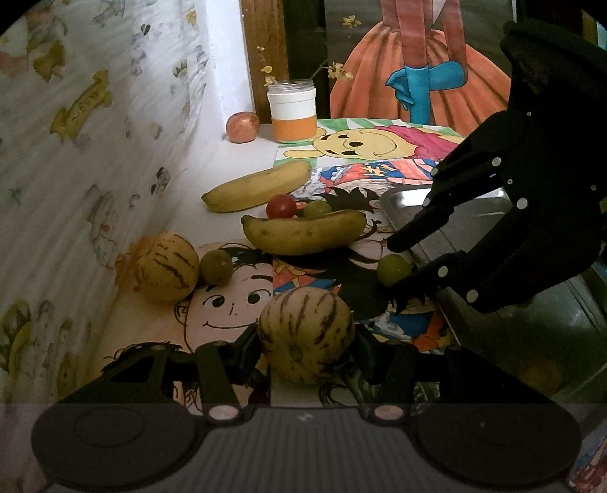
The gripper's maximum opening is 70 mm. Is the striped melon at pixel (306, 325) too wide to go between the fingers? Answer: no
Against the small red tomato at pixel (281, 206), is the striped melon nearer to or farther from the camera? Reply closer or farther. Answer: closer
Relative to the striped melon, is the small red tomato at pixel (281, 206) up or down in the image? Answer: up
